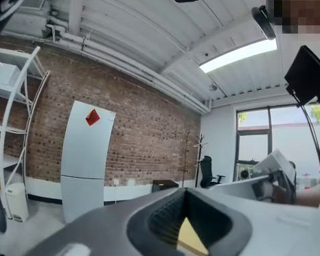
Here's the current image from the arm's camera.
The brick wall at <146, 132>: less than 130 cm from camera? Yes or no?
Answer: no
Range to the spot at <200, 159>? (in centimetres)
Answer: 255.8
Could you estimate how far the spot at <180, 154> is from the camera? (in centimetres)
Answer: 256.0
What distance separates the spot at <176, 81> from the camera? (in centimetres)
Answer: 240.3
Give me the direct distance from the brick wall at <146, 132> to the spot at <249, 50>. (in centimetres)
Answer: 218.2
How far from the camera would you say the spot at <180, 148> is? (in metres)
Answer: 2.597
